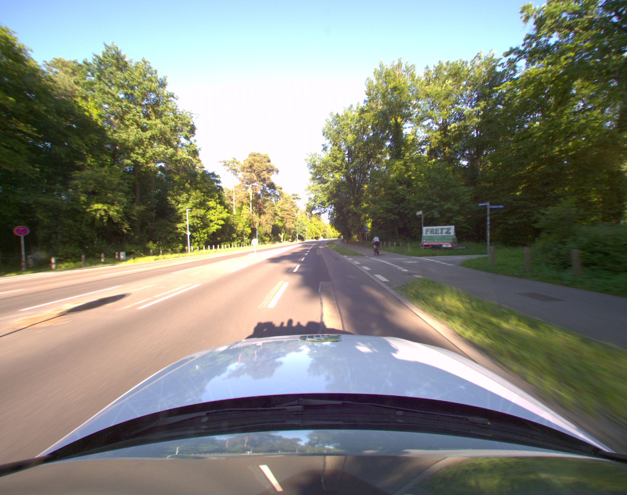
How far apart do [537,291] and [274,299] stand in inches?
268

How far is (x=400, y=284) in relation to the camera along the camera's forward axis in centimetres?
831

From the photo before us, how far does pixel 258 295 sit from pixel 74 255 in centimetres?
2170

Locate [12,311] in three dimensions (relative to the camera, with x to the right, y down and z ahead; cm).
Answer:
(-681, 143, 598)

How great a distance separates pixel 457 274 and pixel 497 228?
17344 mm

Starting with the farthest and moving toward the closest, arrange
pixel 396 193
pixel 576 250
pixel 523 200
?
pixel 396 193, pixel 523 200, pixel 576 250

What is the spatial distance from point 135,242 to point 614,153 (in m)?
43.1

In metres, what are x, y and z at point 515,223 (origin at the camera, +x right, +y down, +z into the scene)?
(16.80, -2.00, 21.08)

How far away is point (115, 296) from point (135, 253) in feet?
73.4

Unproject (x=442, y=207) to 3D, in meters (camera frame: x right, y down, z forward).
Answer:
(11.55, -3.56, 22.74)

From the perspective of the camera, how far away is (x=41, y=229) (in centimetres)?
2114

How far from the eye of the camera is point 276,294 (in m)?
7.21

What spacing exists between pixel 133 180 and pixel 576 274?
33.3m

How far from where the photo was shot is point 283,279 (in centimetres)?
967

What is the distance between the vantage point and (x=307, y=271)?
1185 centimetres

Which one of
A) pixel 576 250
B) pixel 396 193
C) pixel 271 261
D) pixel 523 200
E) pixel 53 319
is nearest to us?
pixel 53 319

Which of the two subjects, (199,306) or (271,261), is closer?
(199,306)

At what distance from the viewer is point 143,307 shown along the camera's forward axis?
6.06 metres

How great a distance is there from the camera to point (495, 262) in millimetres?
11108

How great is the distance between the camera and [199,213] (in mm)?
34697

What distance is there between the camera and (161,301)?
6.64 metres

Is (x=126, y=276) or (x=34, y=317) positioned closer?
(x=34, y=317)

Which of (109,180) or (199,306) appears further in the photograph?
(109,180)
